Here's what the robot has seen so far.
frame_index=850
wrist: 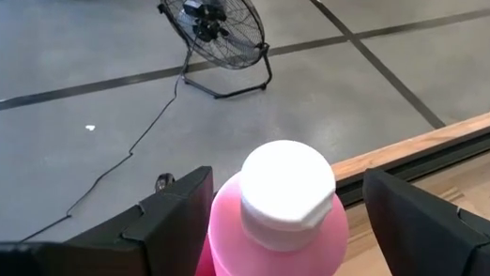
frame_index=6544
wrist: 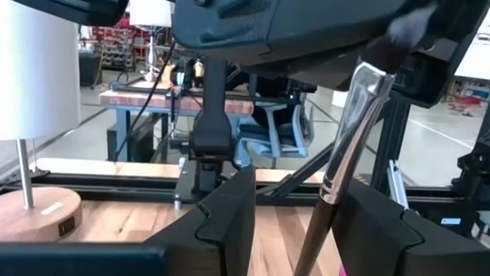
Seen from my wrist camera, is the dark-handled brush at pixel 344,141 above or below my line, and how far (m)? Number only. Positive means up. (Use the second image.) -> 0.028
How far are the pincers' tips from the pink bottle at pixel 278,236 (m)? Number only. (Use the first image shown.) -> 0.032
